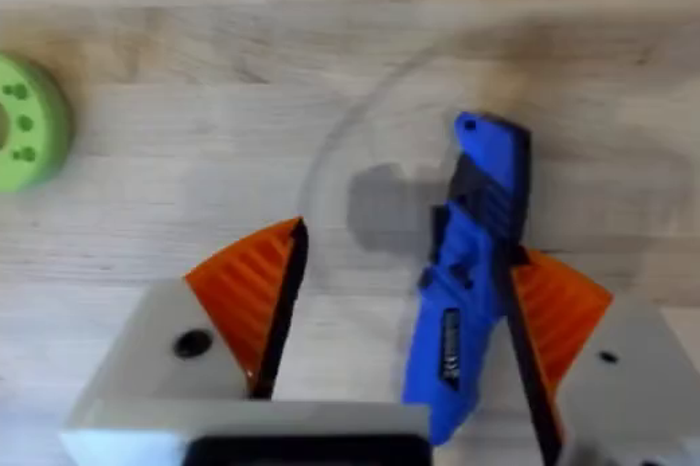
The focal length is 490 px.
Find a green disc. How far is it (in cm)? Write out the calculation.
Location: (15, 130)
Opposite edges: (14, 58), (14, 190)
Size in pixels = 190 - 58 = 132 px
Physical size ≈ 8.2 cm
Distance = focal length · physical size / size in pixels = 490 · 8.2 / 132 = 30.4 cm
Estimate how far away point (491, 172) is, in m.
0.268
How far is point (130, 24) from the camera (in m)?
0.306
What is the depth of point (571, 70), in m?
0.288
